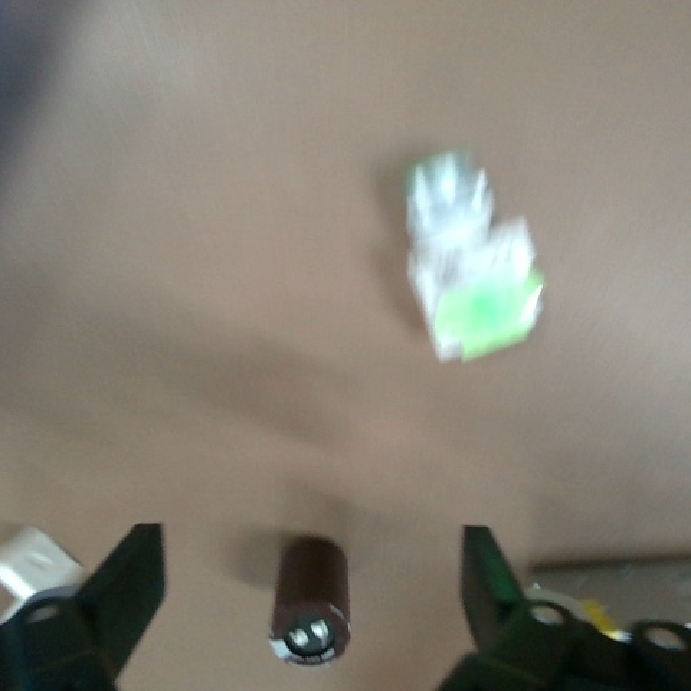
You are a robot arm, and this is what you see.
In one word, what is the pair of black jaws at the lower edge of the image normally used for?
Gripping

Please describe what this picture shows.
The picture shows a blurry view of a brownish surface holding a dark cylindrical component, a white and bright green item, and a few partly visible objects, with black gripper fingers at the lower edge.

How much more must the gripper move forward for its fingers to be level with the capacitor near [313, 599] in millimeters?
35

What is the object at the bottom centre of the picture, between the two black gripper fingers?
It is a dark brown cylindrical electronic capacitor.

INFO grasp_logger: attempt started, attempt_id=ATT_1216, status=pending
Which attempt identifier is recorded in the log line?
The recorded attempt identifier is ATT_1216.

